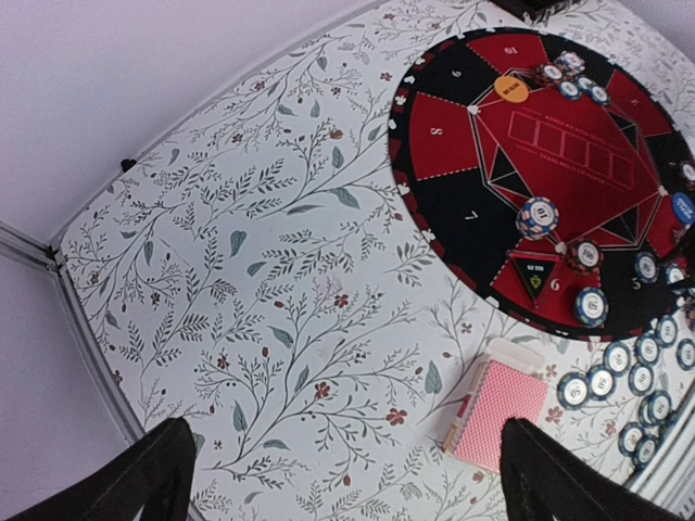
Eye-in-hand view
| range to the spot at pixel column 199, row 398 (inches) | 13.6 |
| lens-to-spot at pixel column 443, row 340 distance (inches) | 13.6 |
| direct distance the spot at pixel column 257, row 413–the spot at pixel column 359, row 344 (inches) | 4.8 |
